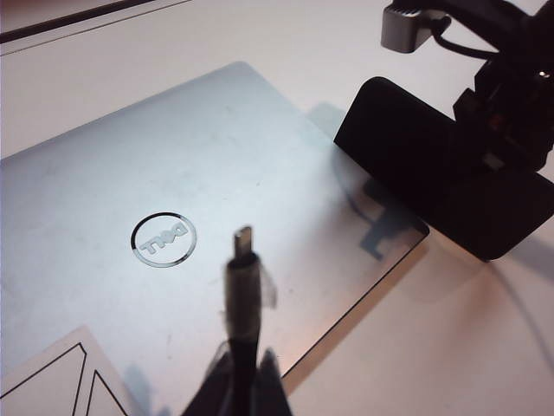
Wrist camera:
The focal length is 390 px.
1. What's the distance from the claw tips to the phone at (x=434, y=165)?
Distance is 24.2 cm.
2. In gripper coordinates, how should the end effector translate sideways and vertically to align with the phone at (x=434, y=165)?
Move the gripper 11.8 cm to the right and 3.4 cm down.
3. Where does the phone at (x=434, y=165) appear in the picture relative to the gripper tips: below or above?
The phone at (x=434, y=165) appears above the gripper tips in the picture.
